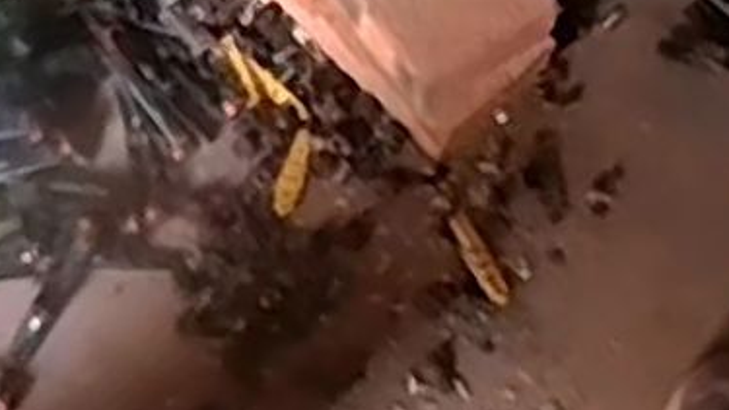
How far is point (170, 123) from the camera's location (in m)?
0.869

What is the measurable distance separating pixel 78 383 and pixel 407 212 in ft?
0.745

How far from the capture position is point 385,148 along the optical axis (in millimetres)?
876

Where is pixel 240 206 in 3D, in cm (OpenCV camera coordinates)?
(-7.8, 0.1, 86.1)

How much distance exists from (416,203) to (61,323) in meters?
0.232

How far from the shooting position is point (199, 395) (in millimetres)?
829

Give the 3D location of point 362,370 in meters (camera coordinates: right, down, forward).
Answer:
(-0.002, 0.099, 0.838)

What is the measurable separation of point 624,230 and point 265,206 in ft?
0.733

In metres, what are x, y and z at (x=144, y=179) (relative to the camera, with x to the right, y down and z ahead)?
(-0.137, -0.016, 0.857)

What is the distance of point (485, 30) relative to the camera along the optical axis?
80.2 cm

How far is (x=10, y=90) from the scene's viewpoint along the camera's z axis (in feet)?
2.732

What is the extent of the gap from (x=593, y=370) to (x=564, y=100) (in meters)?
0.171

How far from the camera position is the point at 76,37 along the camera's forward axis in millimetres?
858

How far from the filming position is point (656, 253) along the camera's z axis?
868 millimetres

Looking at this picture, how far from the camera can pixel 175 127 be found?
0.869m

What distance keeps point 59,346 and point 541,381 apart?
29.1 centimetres

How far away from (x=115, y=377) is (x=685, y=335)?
13.58 inches

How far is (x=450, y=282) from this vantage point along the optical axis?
0.856m
